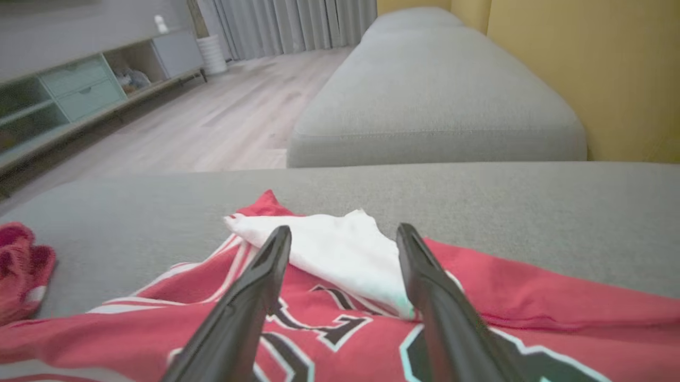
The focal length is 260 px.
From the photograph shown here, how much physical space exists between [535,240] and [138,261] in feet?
1.088

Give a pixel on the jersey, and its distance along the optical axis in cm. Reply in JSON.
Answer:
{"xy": [478, 297], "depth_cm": 14.5}

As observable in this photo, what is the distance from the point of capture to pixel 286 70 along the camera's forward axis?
8.270 ft

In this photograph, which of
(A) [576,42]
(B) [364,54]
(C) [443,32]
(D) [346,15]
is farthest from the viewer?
(D) [346,15]

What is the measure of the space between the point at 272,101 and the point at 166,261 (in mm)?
1799

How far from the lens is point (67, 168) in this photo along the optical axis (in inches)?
57.33

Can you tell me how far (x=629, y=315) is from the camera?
0.414ft

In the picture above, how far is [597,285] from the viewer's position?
0.144 meters

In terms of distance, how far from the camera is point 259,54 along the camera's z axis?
3315mm

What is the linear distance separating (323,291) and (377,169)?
197mm

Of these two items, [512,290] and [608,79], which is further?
[608,79]

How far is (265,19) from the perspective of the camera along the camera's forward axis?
10.015 ft

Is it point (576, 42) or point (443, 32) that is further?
point (443, 32)

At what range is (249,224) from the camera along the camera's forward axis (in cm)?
19.8

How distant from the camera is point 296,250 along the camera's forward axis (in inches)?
6.86

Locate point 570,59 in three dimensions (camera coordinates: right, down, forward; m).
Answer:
(0.469, -0.314, 0.512)

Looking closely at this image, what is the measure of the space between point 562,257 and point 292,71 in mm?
2701

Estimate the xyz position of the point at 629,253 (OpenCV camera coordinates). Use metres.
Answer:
(0.204, 0.029, 0.175)
